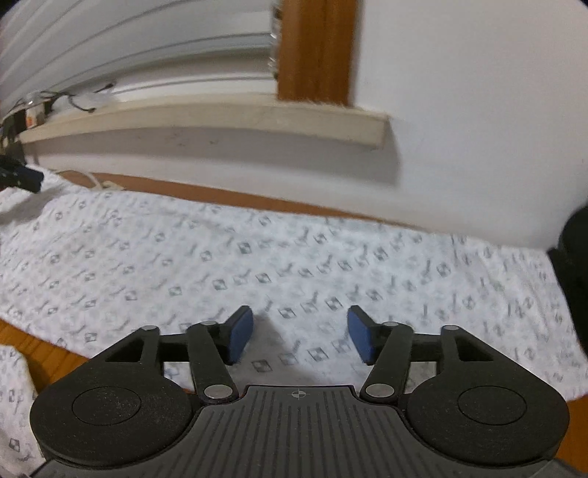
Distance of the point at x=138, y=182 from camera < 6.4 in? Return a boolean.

false

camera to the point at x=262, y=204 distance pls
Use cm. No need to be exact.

29 cm from the camera.

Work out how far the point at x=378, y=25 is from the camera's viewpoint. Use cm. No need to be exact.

It's roughly 18 cm from the lens.

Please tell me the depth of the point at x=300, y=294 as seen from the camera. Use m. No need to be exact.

The camera is 0.18 m from the point at x=300, y=294.

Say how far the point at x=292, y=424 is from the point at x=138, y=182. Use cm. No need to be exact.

Straight line: 38 cm.

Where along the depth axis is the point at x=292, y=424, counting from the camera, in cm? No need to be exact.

Estimated at 5 cm.

